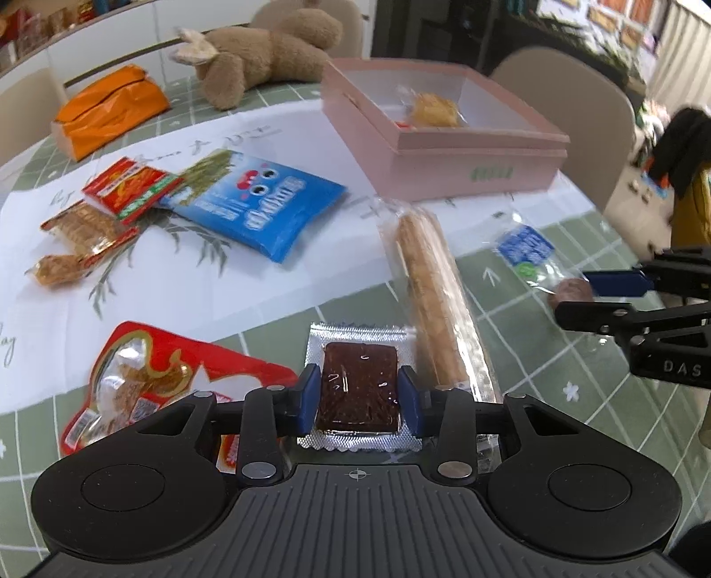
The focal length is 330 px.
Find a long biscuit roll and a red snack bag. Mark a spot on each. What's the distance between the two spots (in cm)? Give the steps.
Long biscuit roll: at (450, 344), depth ≈ 15.4 cm
Red snack bag: at (146, 368), depth ≈ 15.0 cm
Difference across the image ≈ 15.8 cm
Depth difference = 15.4 - 15.0 = 0.4 cm
Distance = √(difference across the image² + depth difference²) = √(15.8² + 0.4²) = 15.8 cm
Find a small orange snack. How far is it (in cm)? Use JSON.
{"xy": [430, 109], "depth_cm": 31.8}
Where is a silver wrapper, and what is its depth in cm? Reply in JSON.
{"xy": [401, 338], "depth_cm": 16.5}
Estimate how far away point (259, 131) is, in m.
0.320
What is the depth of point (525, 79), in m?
0.600
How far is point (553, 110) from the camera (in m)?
0.578
